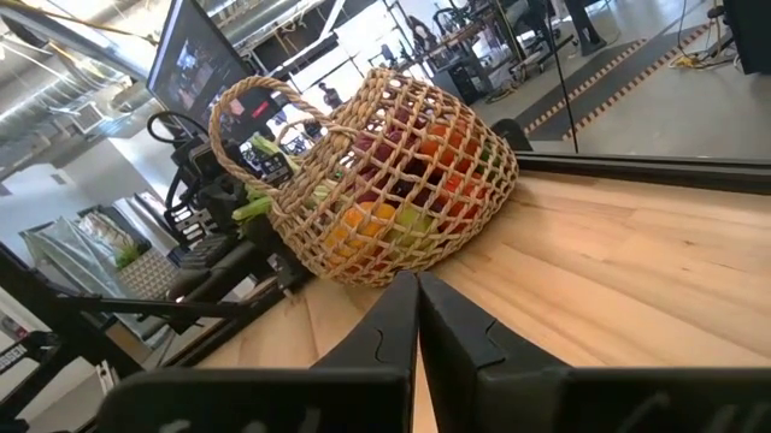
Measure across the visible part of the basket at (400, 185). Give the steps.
Actual size ≈ 26.5 cm
Edges: (273, 226), (440, 89)
Size in pixels = √((440 - 273)² + (226 - 89)²) = 216 px
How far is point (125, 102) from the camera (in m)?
4.493
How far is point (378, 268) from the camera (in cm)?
47.0
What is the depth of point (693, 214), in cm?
32.4
